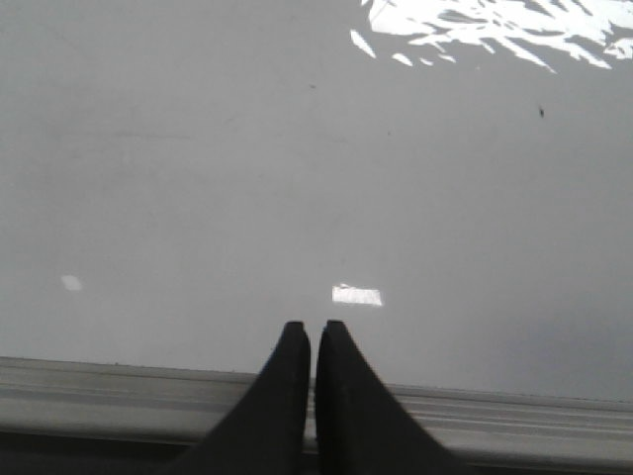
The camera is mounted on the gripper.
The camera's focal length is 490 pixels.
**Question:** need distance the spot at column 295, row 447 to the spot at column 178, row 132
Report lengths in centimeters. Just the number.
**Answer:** 13

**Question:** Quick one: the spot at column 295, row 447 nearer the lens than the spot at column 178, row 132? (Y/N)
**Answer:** Y

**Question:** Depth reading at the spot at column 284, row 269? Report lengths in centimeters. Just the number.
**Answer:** 16

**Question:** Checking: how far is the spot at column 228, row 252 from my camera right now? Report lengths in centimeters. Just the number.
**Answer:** 16

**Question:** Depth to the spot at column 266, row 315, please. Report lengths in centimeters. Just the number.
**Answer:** 16

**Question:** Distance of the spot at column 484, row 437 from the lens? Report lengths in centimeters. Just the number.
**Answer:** 16

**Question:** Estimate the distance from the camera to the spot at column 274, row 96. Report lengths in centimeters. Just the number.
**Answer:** 17

